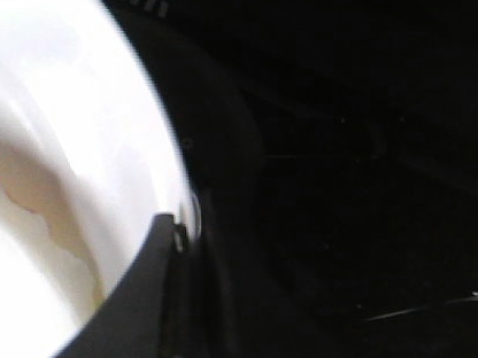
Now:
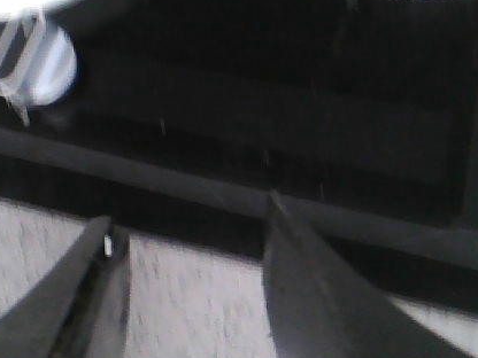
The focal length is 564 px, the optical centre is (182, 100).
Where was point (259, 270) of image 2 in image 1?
out of view
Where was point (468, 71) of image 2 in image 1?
out of view
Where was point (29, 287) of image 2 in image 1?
out of view
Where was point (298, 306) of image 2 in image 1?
on the gripper
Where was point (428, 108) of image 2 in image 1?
out of view
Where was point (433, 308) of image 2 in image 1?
out of view
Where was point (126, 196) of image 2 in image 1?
out of view
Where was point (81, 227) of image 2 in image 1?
out of view
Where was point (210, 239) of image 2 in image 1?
out of view
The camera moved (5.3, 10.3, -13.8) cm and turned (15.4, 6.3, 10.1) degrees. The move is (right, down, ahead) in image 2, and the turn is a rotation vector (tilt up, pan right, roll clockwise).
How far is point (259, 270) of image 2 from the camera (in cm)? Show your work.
Same point in image 1: out of view, so can't triangulate
Depth ≈ 25.9 cm
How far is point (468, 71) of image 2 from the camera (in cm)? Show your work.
Same point in image 1: out of view, so can't triangulate
Depth ≈ 26.7 cm
